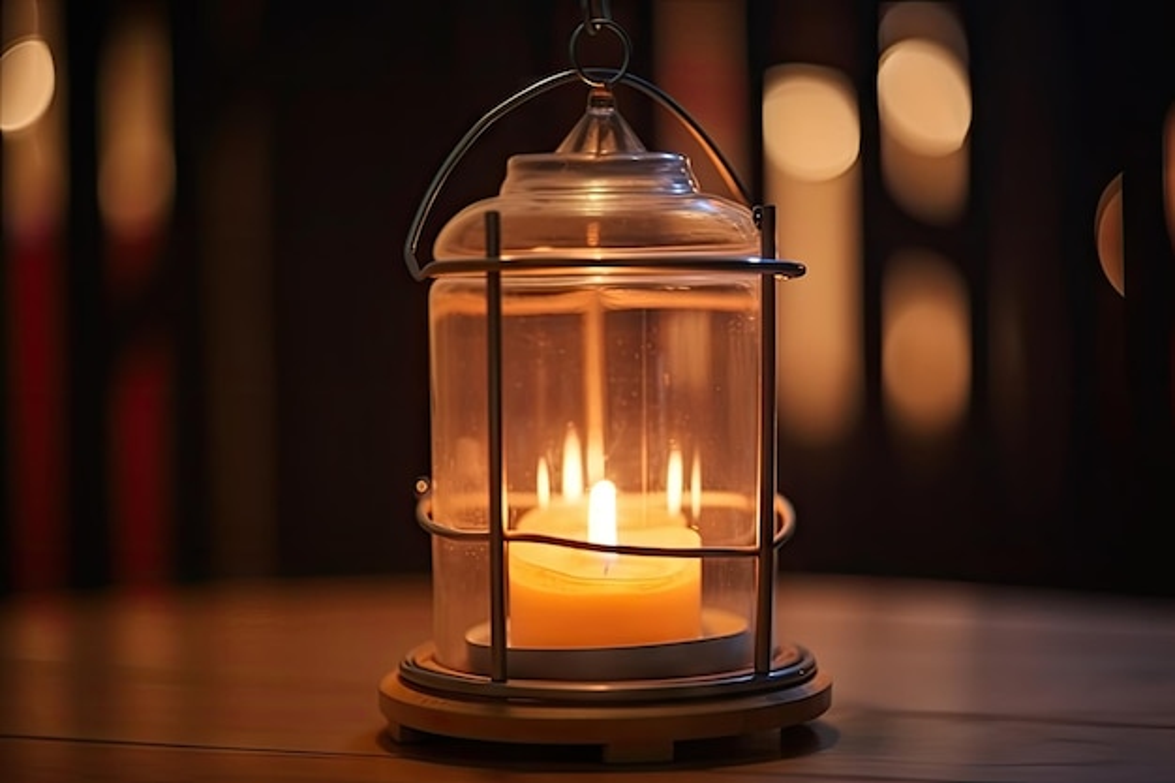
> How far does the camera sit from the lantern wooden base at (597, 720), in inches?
33.6 in
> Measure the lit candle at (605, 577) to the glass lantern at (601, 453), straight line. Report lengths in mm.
75 mm
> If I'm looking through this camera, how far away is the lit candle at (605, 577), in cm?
89.0 cm
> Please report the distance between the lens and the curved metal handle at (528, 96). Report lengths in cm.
93.5 cm
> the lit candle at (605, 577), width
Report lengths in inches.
2.5 in
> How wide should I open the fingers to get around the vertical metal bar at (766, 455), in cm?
0.5 cm
